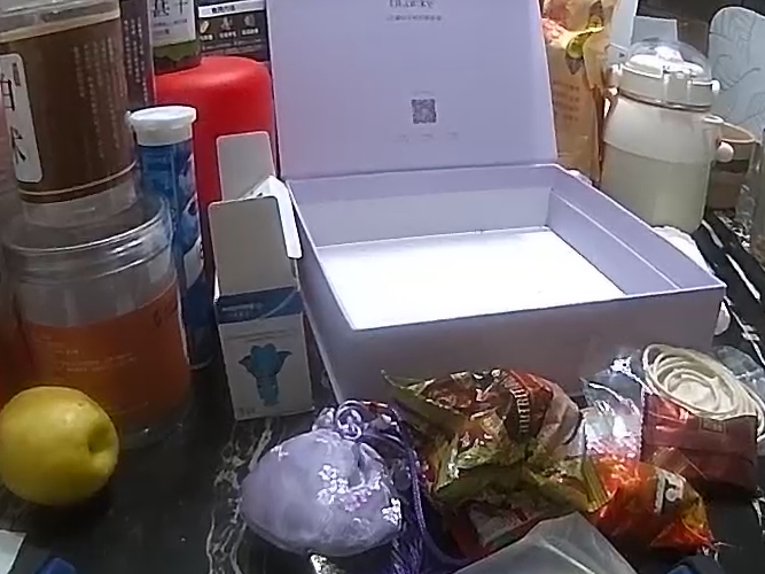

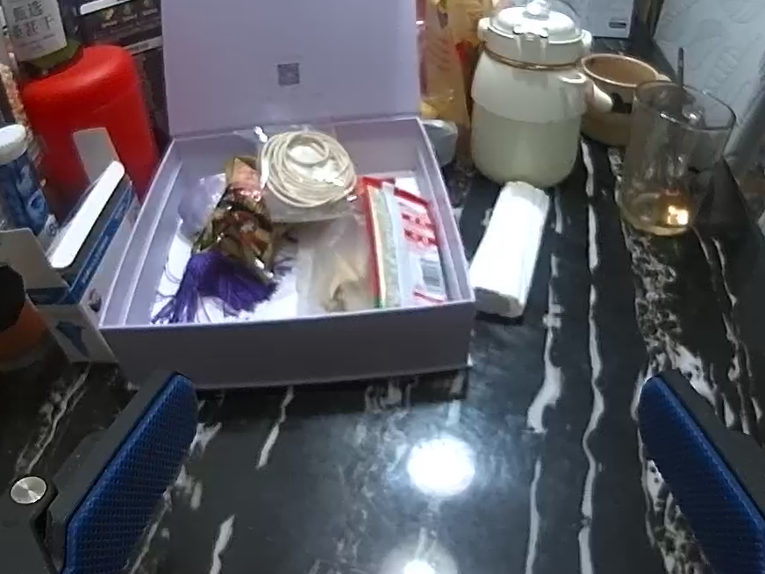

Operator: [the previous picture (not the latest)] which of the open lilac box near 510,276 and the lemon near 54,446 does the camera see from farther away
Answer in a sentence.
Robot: Between the open lilac box near 510,276 and the lemon near 54,446, the one lying at greater depth is the open lilac box.
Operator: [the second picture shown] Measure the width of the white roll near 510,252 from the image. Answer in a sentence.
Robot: The true width of the white roll near 510,252 is 4.5 centimetres.
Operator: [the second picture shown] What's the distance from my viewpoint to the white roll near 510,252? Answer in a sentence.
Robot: The depth at the white roll near 510,252 is 38.0 centimetres.
